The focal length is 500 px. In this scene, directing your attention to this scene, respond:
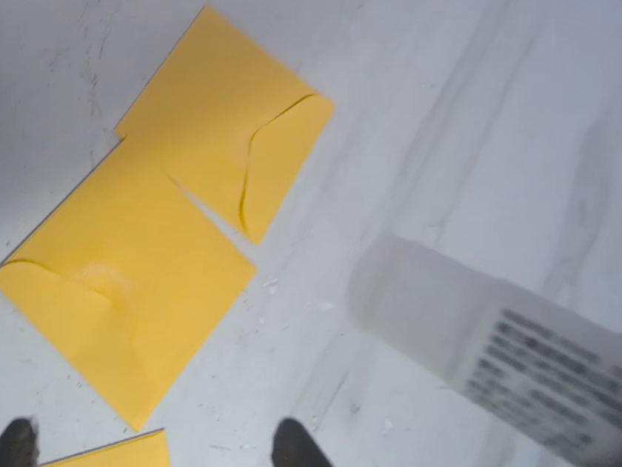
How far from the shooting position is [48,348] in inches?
9.68

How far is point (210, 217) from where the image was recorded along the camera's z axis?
0.30m

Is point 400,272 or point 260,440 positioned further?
point 260,440

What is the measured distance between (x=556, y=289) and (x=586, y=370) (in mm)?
337

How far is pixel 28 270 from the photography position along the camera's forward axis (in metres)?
0.24

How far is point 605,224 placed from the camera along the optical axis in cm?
45.9

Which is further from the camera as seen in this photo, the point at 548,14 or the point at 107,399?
the point at 548,14

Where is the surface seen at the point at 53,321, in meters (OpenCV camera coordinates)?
(-0.136, 0.046, 0.248)

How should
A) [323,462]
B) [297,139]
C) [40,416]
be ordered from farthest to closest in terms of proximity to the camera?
[297,139]
[40,416]
[323,462]

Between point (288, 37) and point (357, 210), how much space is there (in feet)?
0.39

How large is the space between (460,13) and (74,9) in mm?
302

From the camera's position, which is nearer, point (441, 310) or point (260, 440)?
point (441, 310)

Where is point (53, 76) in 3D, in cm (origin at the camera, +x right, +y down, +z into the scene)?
(-15.0, -8.6, 26.1)

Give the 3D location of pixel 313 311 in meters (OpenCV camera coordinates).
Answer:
(-0.002, 0.043, 0.327)

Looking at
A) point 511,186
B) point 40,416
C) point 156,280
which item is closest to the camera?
point 40,416

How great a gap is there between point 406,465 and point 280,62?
24.6 cm

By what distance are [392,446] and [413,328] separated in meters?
0.25

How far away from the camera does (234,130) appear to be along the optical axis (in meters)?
0.32

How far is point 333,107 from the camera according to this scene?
35.6 cm

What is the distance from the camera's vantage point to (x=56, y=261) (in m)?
0.25

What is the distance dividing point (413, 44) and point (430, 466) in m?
0.27

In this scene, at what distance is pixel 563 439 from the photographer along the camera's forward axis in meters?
0.11

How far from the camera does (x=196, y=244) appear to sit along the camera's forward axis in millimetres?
294
